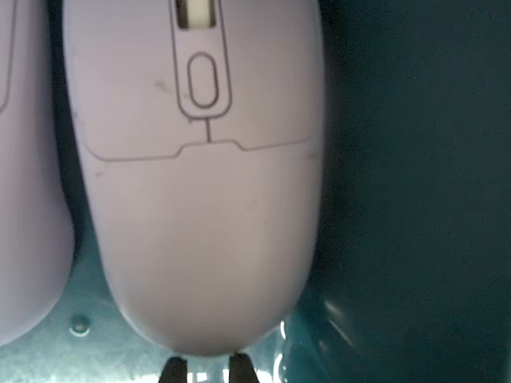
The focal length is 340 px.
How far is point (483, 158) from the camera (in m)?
0.05
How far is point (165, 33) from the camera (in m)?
0.07
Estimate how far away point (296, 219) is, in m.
0.08
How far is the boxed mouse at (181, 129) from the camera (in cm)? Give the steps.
Actual span ~ 5.5 cm
Edges: (76, 138), (325, 117)
Span in pixels = sqrt((325 - 76)**2 + (138 - 117)**2) = 250 px
Depth = focal length * actual span / span in pixels = 340 * 5.5 / 250 = 7.5 cm
